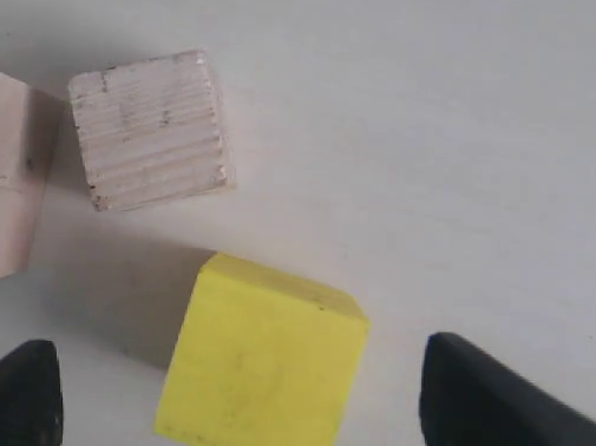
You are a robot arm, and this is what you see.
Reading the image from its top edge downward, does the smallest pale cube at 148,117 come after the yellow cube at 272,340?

no

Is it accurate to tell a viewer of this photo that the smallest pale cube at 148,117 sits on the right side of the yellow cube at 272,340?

no

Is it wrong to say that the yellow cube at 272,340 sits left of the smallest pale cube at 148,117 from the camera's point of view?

yes

